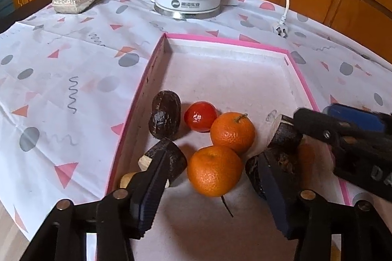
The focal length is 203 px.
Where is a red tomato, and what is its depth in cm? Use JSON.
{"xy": [201, 116], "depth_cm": 18.1}
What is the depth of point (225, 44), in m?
0.281
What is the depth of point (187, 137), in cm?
18.7
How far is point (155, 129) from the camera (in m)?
0.159
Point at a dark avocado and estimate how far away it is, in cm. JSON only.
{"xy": [165, 116], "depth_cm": 15.8}
